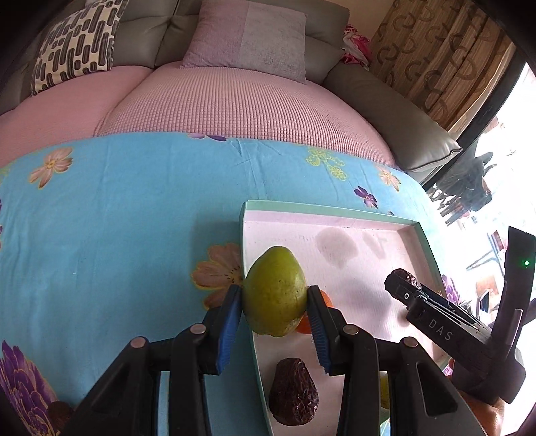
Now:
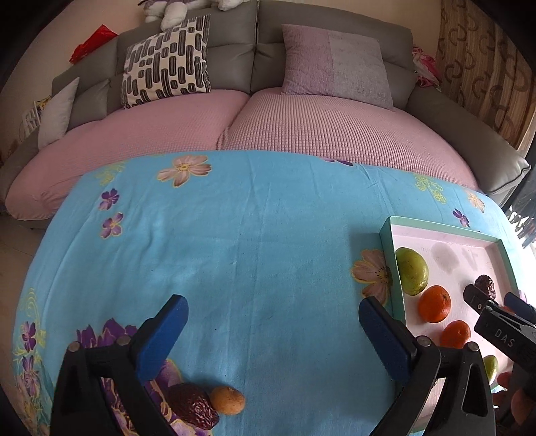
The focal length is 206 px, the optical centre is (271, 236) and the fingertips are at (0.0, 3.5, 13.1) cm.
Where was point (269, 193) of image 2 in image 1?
[116, 183]
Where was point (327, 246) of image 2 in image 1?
[168, 244]
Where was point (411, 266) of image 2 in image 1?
[272, 266]
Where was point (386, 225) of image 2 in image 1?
[242, 211]
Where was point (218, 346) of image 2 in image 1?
[71, 365]
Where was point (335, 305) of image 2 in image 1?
[169, 320]
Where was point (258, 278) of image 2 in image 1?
[93, 289]
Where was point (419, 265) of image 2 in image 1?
[285, 263]
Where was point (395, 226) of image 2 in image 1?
[254, 212]
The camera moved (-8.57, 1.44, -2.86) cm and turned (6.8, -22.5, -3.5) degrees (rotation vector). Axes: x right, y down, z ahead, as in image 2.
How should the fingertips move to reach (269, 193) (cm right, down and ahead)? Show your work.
Same point in image 1: (116, 183)
Lens distortion: too large to triangulate
Depth ≈ 26.4 cm
Right of the camera ≈ -0.4 cm
Down from the camera ≈ -5.6 cm
From the fingertips = (right, down, depth) - fingertips = (-0.4, -5.6, 26.4) - (0.0, 3.5, 13.1) = (-0.4, -9.1, 13.3) cm
Between the fingers? no
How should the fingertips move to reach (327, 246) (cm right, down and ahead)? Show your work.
Same point in image 1: (168, 244)
Lens distortion: too large to triangulate
Depth ≈ 21.9 cm
Right of the camera ≈ 6.1 cm
Down from the camera ≈ 1.1 cm
From the fingertips = (right, down, depth) - fingertips = (6.1, 1.1, 21.9) - (0.0, 3.5, 13.1) = (6.1, -2.4, 8.8) cm
Between the fingers? no
